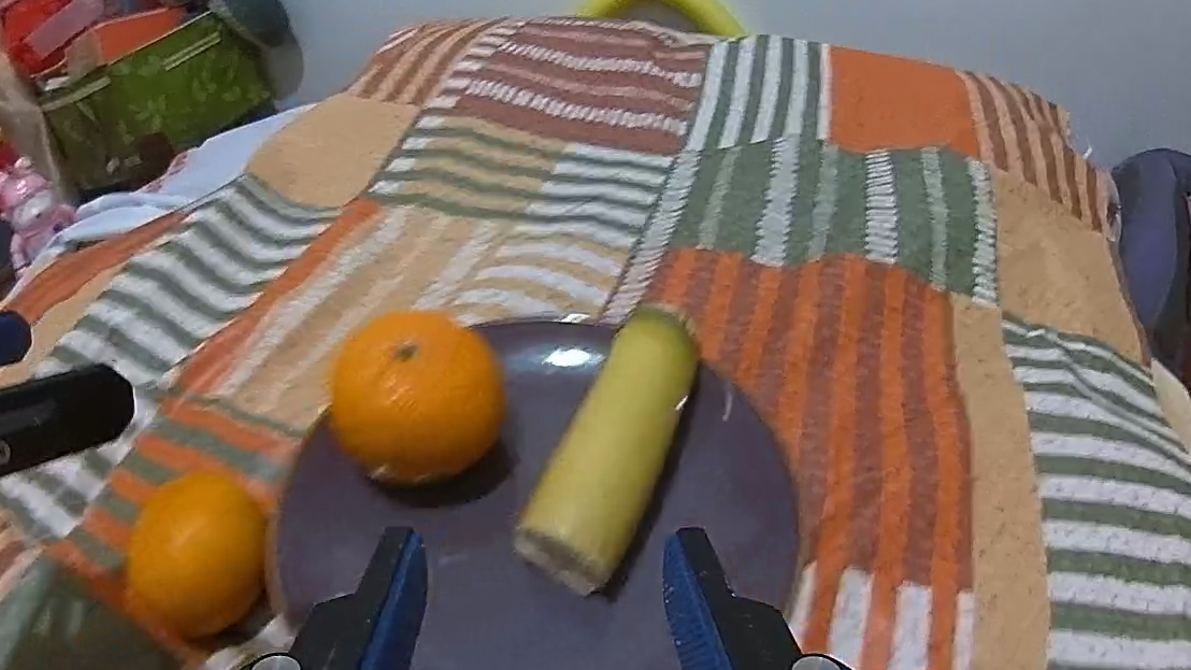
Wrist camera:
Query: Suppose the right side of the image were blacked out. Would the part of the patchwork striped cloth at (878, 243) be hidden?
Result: yes
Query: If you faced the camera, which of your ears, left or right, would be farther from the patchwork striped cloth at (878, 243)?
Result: right
